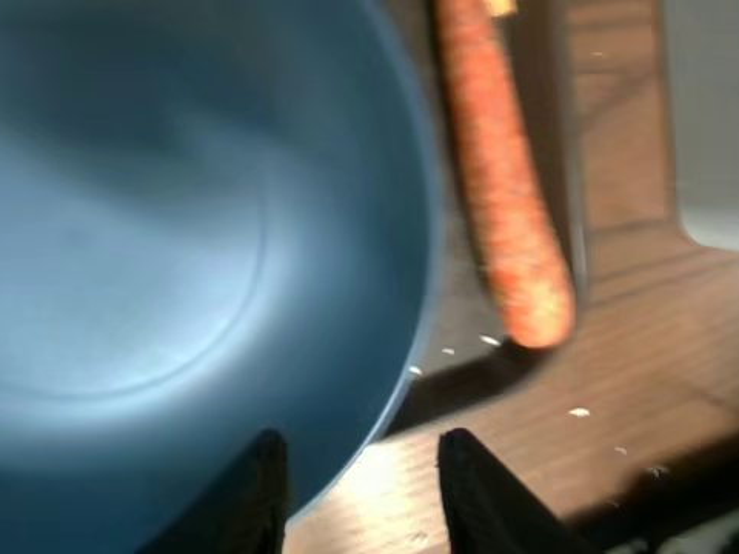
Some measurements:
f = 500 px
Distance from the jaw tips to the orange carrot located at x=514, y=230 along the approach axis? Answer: 8.5 centimeters
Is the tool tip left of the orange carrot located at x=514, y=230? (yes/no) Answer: Yes
